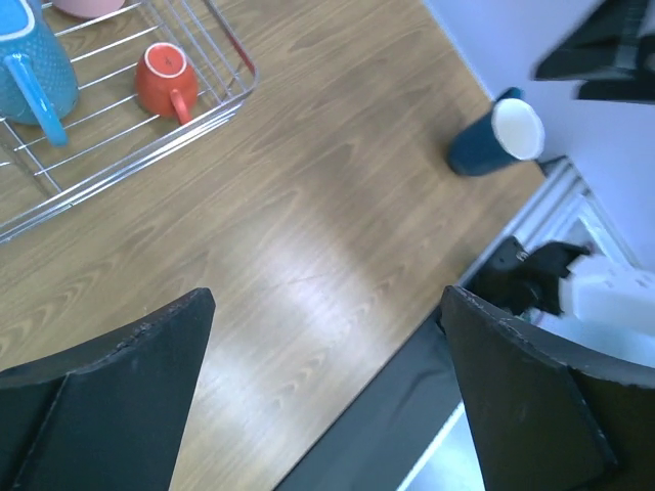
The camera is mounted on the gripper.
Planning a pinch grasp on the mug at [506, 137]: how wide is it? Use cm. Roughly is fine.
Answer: 7
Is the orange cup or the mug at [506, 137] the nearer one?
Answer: orange cup
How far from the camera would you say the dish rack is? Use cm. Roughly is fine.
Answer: 44
